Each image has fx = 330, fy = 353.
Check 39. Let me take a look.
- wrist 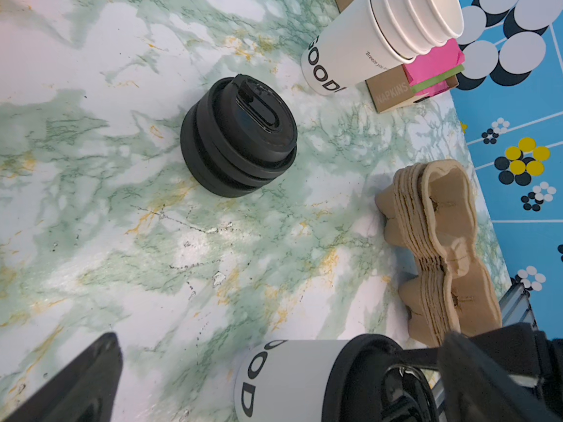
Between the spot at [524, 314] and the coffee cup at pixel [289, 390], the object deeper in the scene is the spot at [524, 314].
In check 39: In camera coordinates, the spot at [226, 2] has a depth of 317 mm.
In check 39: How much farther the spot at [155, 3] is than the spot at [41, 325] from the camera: 70 mm.
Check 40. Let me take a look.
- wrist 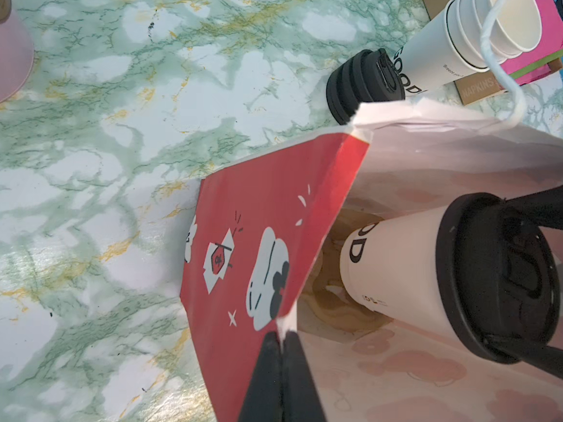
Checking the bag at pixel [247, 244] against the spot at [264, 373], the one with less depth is the spot at [264, 373].
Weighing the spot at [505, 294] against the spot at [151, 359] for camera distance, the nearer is the spot at [505, 294].
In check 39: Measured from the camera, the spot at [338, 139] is 403 mm away.
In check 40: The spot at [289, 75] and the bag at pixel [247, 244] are 300 mm apart.
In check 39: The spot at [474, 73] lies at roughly 699 mm from the camera.
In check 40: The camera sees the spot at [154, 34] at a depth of 320 mm.
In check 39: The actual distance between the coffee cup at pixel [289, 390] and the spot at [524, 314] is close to 671 mm.
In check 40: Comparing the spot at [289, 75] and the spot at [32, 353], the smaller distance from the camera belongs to the spot at [32, 353].
